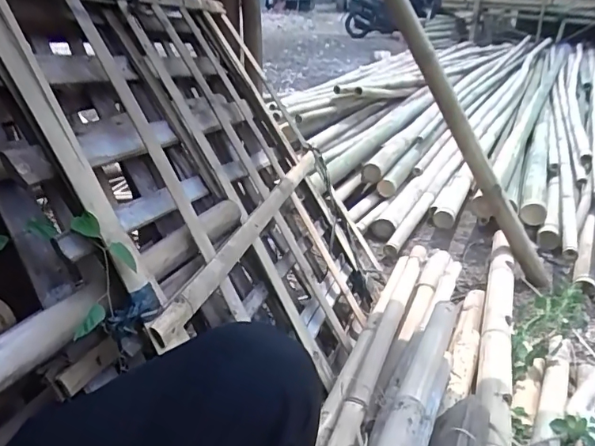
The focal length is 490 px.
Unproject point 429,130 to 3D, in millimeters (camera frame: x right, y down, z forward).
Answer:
(659, -461, 2458)

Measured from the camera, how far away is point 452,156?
2.09m

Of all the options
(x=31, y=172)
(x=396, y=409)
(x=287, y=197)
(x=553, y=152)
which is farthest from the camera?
(x=553, y=152)

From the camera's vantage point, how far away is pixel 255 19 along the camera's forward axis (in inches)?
60.66

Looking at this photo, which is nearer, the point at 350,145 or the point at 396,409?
the point at 396,409

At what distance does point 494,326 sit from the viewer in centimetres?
117.6

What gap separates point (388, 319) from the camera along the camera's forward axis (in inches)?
39.25

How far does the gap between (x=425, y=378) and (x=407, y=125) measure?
1.99 m

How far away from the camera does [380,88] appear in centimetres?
270.6

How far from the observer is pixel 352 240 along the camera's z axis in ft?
4.76

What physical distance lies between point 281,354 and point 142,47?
2.525 ft

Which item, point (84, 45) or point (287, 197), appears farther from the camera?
point (287, 197)

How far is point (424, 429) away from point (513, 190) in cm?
127.0

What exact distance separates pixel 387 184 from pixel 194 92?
104.5cm

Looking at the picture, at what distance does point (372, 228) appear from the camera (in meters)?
1.88

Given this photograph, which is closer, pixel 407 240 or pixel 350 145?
pixel 407 240

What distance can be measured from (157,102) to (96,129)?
166mm

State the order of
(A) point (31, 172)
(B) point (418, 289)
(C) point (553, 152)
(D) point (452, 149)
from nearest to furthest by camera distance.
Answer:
(A) point (31, 172) < (B) point (418, 289) < (D) point (452, 149) < (C) point (553, 152)

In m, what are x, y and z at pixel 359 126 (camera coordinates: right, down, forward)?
(0.327, -0.510, 2.586)

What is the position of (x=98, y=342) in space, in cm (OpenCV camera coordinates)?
(-28.5, 17.0, 70.3)

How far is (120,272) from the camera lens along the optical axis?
24.87 inches

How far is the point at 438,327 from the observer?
98.1 cm

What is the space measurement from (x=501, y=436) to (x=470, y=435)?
9.7 cm
